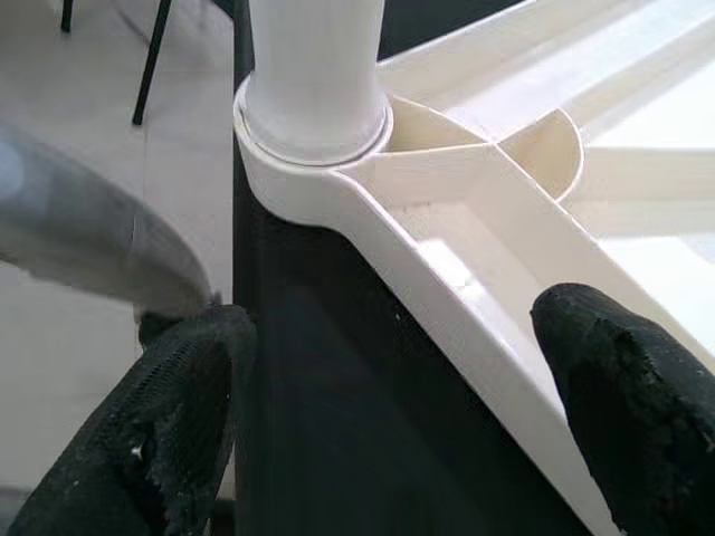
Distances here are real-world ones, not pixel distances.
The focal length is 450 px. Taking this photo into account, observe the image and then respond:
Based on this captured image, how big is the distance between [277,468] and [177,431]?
138mm

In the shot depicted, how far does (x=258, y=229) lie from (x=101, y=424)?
6.69 inches

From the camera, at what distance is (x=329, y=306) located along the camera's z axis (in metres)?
0.22

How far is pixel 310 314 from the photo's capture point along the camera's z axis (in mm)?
217

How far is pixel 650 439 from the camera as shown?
0.06 m

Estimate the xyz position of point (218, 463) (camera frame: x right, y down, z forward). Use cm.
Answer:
(-2.5, 3.7, 8.3)

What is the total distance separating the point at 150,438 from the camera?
0.205 ft

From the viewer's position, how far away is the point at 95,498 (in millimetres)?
57

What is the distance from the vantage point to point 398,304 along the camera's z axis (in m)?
0.22

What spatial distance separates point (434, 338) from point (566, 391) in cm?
11.8

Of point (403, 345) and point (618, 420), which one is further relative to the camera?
point (403, 345)

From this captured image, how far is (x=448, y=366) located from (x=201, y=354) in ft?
0.50

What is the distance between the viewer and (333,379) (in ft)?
0.68

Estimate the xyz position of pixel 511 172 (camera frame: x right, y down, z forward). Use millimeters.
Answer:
(76, -43, 222)

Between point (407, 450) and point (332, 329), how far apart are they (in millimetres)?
62

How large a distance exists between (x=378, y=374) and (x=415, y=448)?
0.04m

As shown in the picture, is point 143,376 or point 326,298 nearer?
point 143,376

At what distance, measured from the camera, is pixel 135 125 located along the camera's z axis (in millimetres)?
933

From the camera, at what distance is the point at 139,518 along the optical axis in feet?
0.20

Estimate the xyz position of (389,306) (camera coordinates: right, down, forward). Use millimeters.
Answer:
(17, 22, 218)

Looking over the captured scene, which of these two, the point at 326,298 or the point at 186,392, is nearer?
the point at 186,392
